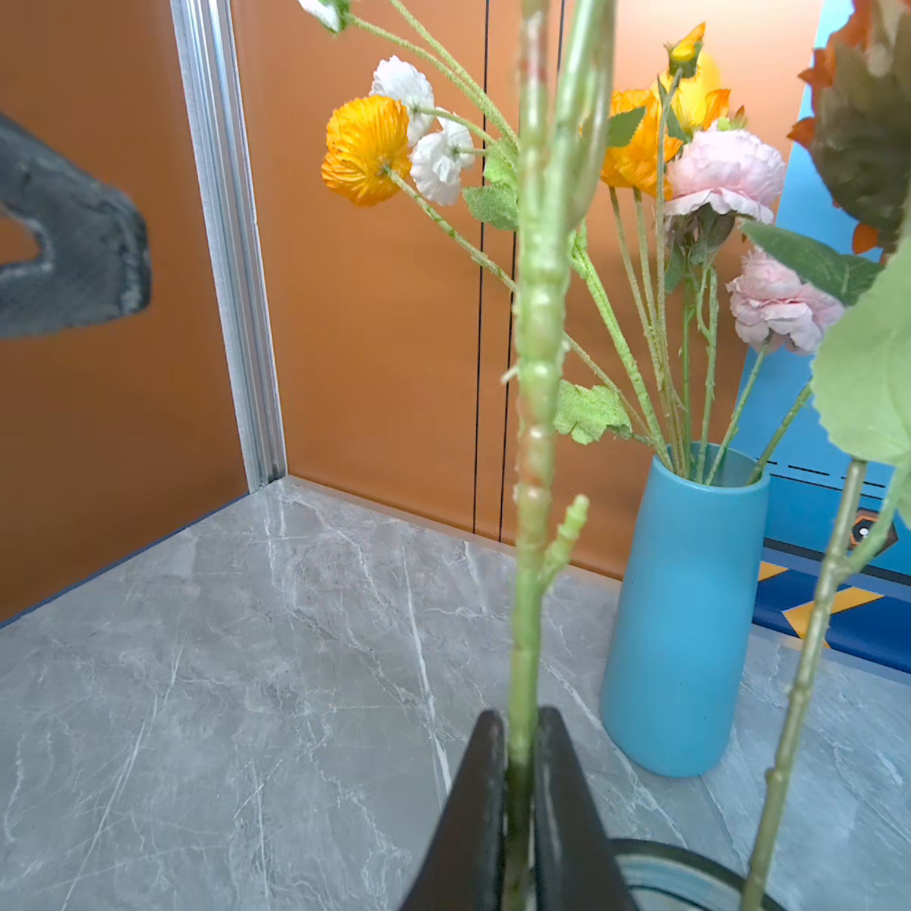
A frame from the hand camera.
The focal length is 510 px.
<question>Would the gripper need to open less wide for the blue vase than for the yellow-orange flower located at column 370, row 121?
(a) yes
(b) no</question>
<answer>(b) no</answer>
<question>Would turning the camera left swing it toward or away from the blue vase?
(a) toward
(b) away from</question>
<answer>(b) away from</answer>
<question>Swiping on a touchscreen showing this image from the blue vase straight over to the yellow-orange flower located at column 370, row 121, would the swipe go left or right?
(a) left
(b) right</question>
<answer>(a) left</answer>
